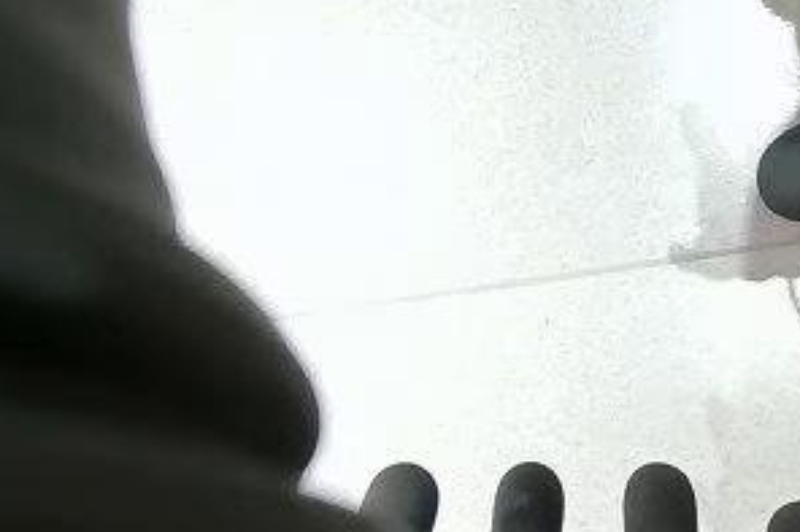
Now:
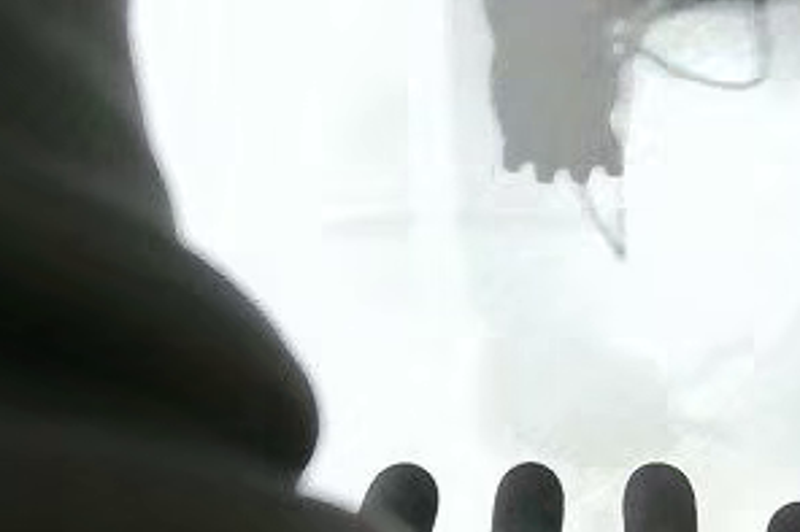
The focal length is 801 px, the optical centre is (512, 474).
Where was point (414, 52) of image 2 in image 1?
[287, 207]
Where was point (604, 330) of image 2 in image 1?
[464, 426]
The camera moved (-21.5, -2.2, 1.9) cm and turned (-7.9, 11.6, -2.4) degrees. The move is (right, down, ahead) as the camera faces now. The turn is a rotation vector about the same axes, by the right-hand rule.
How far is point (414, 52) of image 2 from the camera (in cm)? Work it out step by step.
Same point in image 1: (287, 207)
Lens distortion: small
With the camera's turn undone = (287, 207) rotated by (7.9, -11.6, 2.4) degrees = (94, 33)
Disparity in x = 94 - 414 = -320 px
Pixels from centre = 94 - 512 = -418 px
Depth = (focal length * move right - pixels from centre * move ahead) / disparity = (801 * (-21.5) - (-418) * 1.9) / (-320) = (-17221.5 - (-794.2)) / (-320) = -16427.3 / (-320) = 51.3 cm
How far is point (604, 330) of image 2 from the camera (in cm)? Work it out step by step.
Same point in image 1: (464, 426)
Lens distortion: small
With the camera's turn undone = (464, 426) rotated by (7.9, -11.6, 2.4) degrees = (299, 304)
Disparity in x = 299 - 604 = -305 px
Pixels from centre = 299 - 512 = -213 px
Depth = (focal length * move right - pixels from centre * move ahead) / disparity = (801 * (-21.5) - (-213) * 1.9) / (-305) = (-17221.5 - (-404.7)) / (-305) = -16816.8 / (-305) = 55.1 cm
